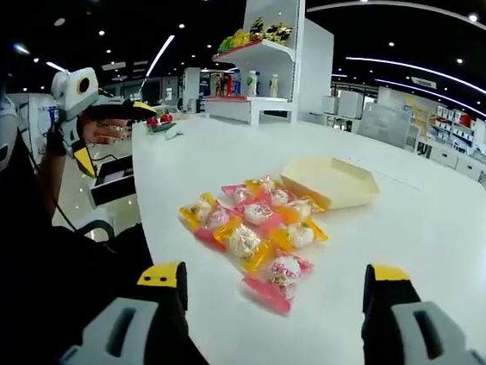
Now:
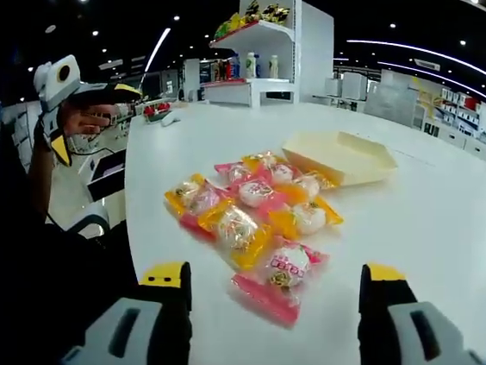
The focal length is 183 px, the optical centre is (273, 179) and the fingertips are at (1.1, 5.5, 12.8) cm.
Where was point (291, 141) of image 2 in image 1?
[288, 168]
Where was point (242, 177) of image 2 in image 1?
[246, 199]
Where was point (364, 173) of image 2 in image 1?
[347, 199]
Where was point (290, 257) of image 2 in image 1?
[286, 264]
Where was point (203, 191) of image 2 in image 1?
[215, 211]
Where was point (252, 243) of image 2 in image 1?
[257, 254]
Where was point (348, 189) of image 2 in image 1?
[336, 211]
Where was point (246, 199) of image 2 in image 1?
[250, 219]
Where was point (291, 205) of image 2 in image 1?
[287, 225]
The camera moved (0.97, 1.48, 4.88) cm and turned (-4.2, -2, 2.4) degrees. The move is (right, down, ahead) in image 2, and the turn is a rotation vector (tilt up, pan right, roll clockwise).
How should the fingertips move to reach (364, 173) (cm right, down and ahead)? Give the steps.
In image 1: (347, 199)
Lens distortion: small
Corrected for the turn = (347, 199) rotated by (4.2, 2, -2.4) degrees = (355, 182)
Disparity in x = 355 - 364 = -9 px, too small to triangulate
Estimated depth ≈ 22.6 cm
Right of the camera ≈ 12.3 cm
Down from the camera ≈ -0.8 cm
From the fingertips = (right, down, depth) - fingertips = (12.3, -0.8, 22.6) - (1.1, 5.5, 12.8) = (11.2, -6.3, 9.8) cm
If I closed now, would that point be between the fingertips? no
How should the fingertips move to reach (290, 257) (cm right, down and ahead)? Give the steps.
In image 1: (286, 264)
Lens distortion: small
Corrected for the turn = (286, 264) rotated by (4.2, 2, -2.4) degrees = (295, 248)
Disparity in y = 248 - 257 = -9 px, too small to triangulate
Estimated depth ≈ 12.5 cm
Right of the camera ≈ 1.3 cm
Down from the camera ≈ 5.8 cm
From the fingertips = (right, down, depth) - fingertips = (1.3, 5.8, 12.5) - (1.1, 5.5, 12.8) = (0.2, 0.3, -0.3) cm
If I closed now, would that point be between the fingertips? yes
